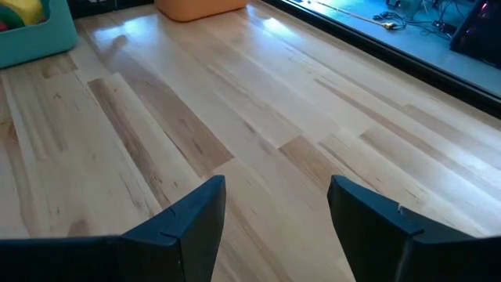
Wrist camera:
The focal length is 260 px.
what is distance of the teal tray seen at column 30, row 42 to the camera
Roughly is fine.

0.35 meters

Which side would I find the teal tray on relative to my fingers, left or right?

Left

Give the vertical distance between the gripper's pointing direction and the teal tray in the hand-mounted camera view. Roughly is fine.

0.06 meters up

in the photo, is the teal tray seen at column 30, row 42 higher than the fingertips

Yes

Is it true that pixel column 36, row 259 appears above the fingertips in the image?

No

